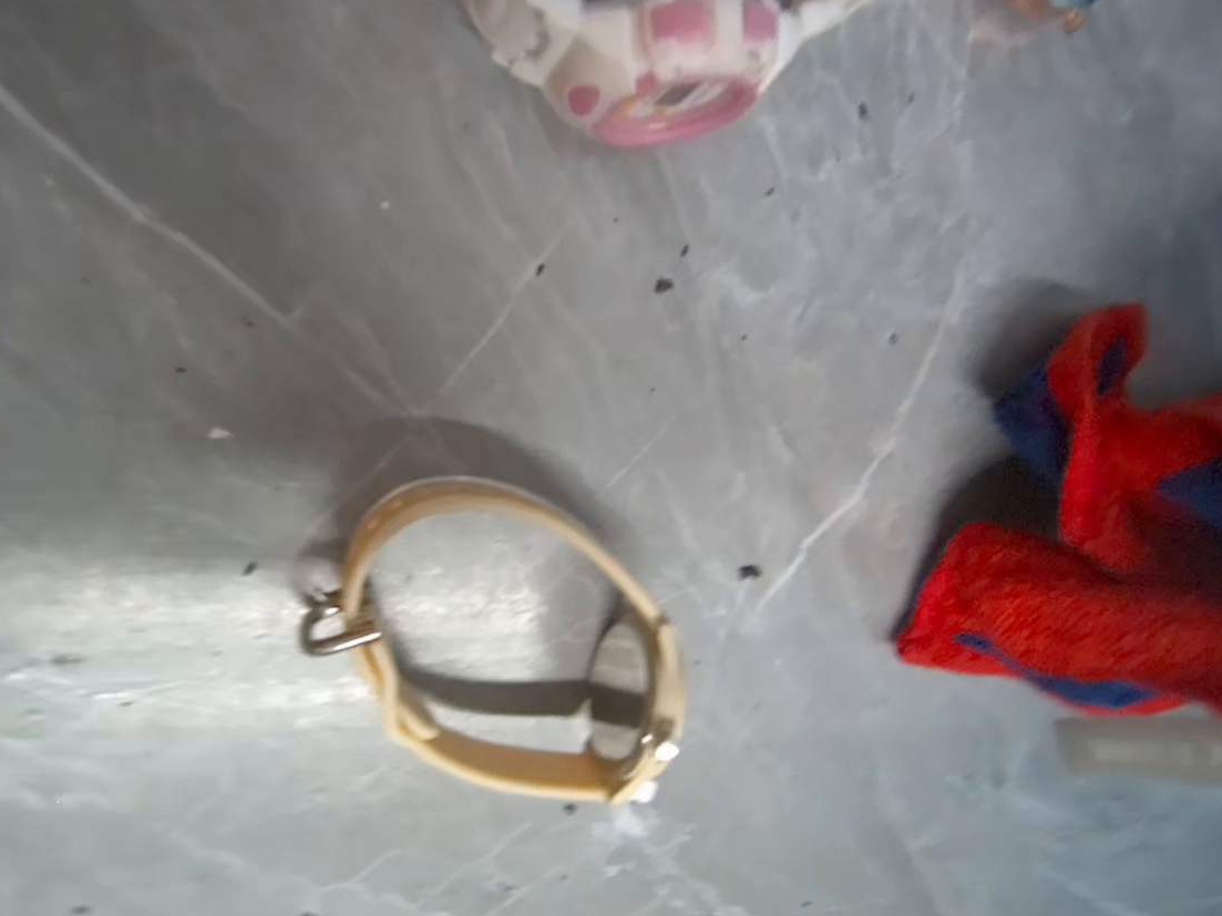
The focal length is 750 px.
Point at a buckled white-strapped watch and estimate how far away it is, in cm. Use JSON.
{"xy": [656, 68], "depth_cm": 10.5}
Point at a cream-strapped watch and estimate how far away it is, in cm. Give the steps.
Location: (604, 773)
Edge pixels: (348, 548), (678, 746)
Apparent size = sqrt((678 - 348)^2 + (746 - 548)^2) = 385 px
Physical size ≈ 7.9 cm
Depth = focal length * physical size / apparent size = 750 * 7.9 / 385 = 15.4 cm
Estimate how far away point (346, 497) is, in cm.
14.2
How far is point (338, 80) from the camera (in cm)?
12.0
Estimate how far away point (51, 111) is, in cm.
11.0
